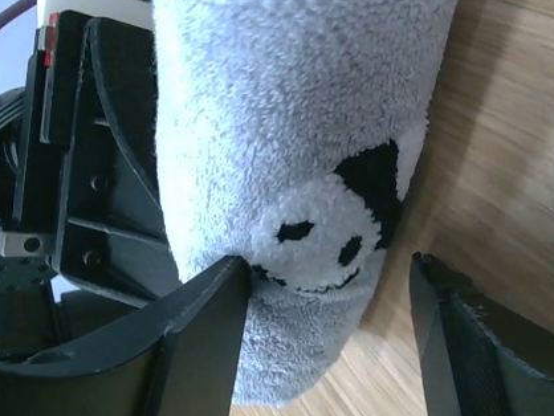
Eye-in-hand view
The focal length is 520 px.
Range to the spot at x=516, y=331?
87 millimeters from the camera.
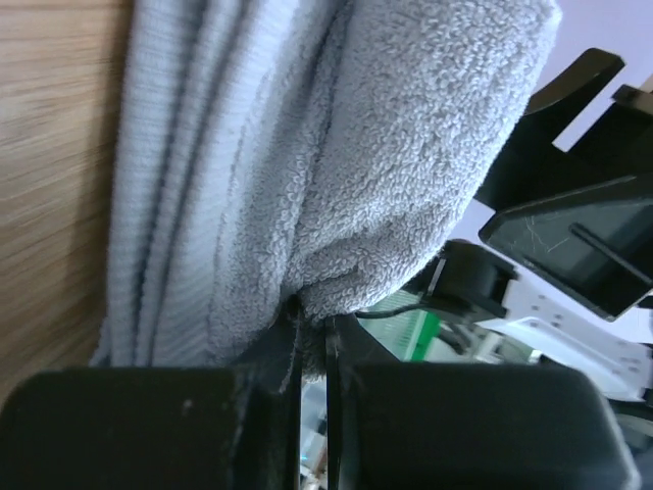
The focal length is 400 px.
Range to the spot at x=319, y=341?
94 millimeters from the camera.
